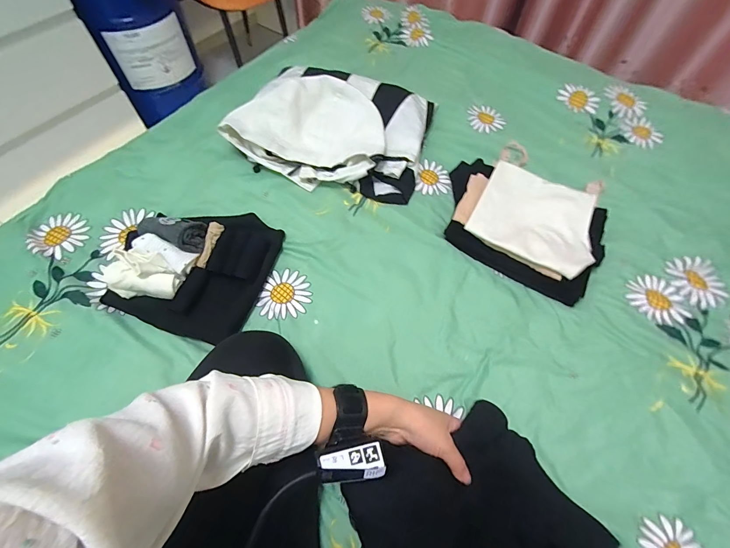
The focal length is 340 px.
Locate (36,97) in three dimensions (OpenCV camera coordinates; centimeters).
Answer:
(-101.1, -54.2, 104.9)

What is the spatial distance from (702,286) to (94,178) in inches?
42.80

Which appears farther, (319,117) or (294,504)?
(319,117)

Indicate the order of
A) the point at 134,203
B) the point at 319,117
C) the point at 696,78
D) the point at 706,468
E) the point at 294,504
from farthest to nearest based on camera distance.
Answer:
1. the point at 696,78
2. the point at 319,117
3. the point at 134,203
4. the point at 706,468
5. the point at 294,504

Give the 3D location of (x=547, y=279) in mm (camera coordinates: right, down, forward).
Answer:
(304, 10, 567)

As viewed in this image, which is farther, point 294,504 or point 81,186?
point 81,186

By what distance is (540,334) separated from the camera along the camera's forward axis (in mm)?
534

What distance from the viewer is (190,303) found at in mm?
512

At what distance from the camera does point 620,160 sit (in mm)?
716

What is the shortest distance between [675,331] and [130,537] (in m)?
0.726

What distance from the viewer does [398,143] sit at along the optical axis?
2.195 feet

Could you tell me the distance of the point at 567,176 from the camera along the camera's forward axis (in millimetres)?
688

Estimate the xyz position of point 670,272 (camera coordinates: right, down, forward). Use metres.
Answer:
(0.532, -0.002, 0.594)

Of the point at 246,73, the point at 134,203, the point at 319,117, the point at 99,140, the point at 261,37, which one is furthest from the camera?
the point at 261,37

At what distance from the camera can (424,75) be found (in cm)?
84.6

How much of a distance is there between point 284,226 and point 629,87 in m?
0.894

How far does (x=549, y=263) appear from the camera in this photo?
0.553 metres

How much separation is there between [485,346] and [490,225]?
202 millimetres

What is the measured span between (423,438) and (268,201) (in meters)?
0.481

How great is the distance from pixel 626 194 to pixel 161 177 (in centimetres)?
89.4

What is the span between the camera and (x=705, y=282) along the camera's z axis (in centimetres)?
58.7

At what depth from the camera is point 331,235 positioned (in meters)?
0.599

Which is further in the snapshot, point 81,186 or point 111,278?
point 81,186
